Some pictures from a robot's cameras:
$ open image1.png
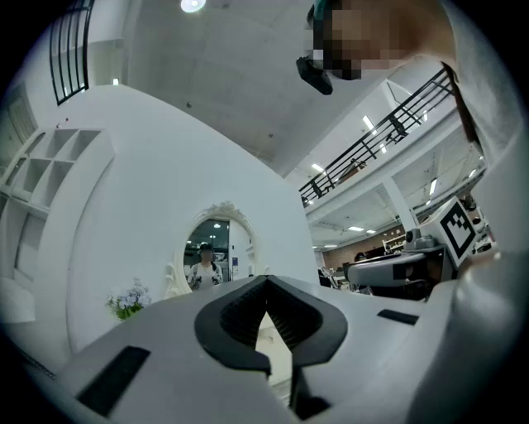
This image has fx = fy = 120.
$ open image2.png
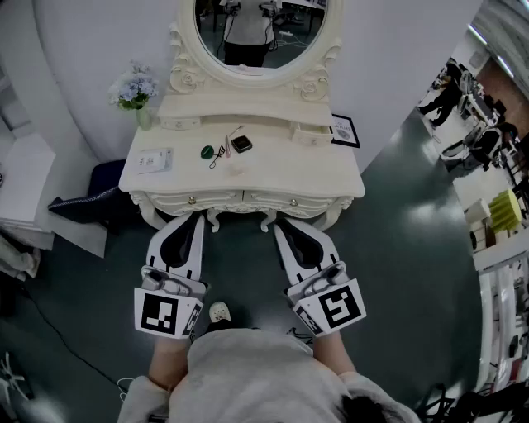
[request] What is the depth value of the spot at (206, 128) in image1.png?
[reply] 114.7cm
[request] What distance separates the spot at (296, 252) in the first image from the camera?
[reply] 98.9cm
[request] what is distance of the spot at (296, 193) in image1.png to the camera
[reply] 137.9cm
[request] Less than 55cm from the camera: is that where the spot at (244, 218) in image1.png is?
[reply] No
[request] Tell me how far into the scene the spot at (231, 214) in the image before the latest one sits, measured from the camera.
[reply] 83.1cm
